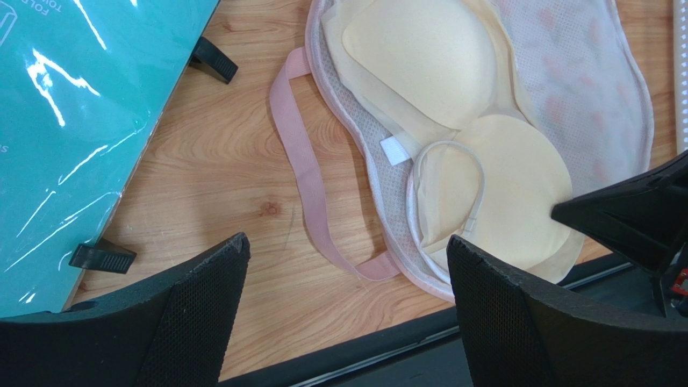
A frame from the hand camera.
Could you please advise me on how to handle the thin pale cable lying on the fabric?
Lift it gently without tugging on it, so that its ends aren't strained.
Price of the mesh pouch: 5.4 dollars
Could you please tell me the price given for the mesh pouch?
5.4 dollars
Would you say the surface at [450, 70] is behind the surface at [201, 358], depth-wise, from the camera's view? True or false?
True.
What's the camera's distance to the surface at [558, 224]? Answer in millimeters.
About 299 millimetres from the camera.
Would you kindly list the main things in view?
Teal folder-like item, black clips, pink strap, mesh pouch, cream pads, pale cable, wooden surface, black gripper parts
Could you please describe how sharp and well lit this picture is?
The picture is fairly clear and evenly lit, with some bright glare on the shiny surface at the left.
